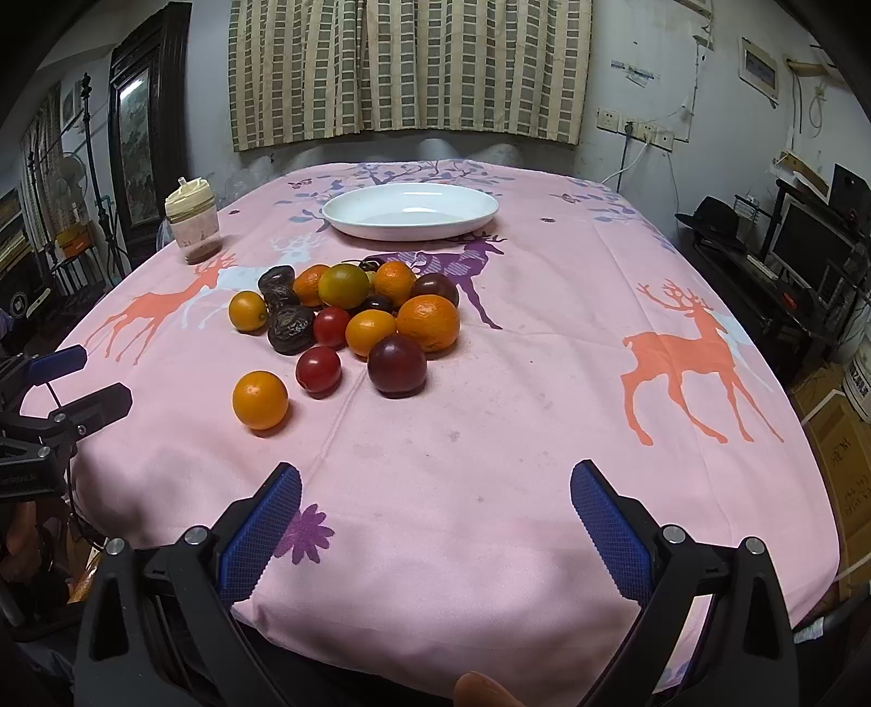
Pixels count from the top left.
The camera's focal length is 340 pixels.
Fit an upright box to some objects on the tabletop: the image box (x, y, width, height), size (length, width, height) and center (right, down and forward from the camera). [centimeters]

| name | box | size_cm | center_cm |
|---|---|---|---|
| orange fruit | [232, 371, 57, 60] | [3.4, 2.8, 3.1] | [-10.7, 3.2, 18.7] |
| red cherry tomato | [296, 346, 45, 48] | [2.8, 2.4, 2.3] | [-7.7, 1.3, 21.4] |

